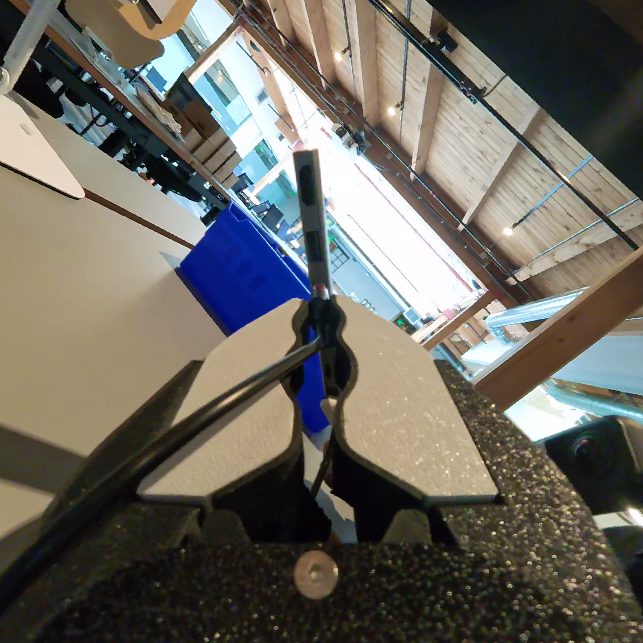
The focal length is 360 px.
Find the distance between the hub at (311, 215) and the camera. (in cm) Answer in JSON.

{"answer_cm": 14.6}

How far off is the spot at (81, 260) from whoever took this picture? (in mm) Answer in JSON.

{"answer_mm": 265}

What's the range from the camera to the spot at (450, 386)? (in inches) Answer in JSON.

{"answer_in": 3.5}

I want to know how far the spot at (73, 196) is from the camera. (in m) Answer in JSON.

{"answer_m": 0.326}

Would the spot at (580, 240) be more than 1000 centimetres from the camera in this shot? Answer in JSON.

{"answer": false}

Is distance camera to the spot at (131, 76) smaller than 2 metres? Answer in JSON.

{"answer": false}

